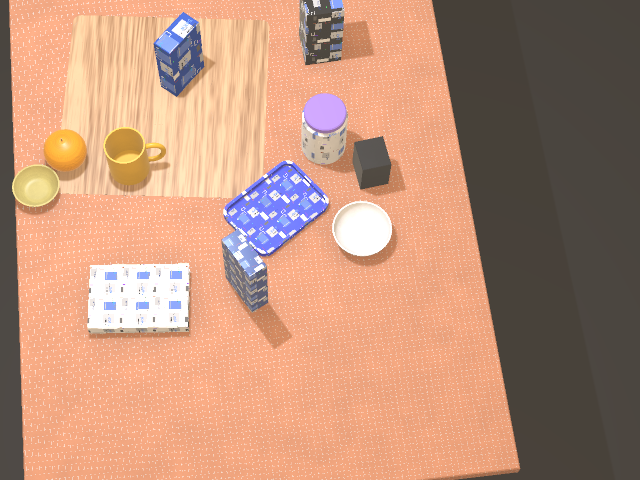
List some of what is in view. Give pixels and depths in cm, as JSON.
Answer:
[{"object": "mug", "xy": [129, 155], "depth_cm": 251.4}, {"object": "box", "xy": [245, 270], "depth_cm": 223.3}]

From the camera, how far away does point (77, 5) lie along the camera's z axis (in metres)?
2.657

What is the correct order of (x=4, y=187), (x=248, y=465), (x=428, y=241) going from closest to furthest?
1. (x=248, y=465)
2. (x=428, y=241)
3. (x=4, y=187)

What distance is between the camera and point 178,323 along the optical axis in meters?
2.352

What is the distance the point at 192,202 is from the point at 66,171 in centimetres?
25.0

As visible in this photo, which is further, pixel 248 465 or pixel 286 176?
pixel 286 176

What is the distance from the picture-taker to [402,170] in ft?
8.268

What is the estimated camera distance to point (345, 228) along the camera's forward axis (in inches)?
96.91

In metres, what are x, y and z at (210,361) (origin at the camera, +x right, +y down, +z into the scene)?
(-0.201, 0.224, 2.353)

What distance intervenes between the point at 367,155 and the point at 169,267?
0.431 meters

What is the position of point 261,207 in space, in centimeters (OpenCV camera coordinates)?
(-11.3, -6.3, 247.7)

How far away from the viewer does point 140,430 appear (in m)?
2.298

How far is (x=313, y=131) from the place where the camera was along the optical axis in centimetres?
241.0

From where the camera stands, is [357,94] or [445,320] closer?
[445,320]

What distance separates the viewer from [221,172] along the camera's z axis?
250.9 centimetres

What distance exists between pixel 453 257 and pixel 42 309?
0.782 metres

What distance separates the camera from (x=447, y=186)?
250.8 centimetres

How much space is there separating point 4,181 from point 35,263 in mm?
1014
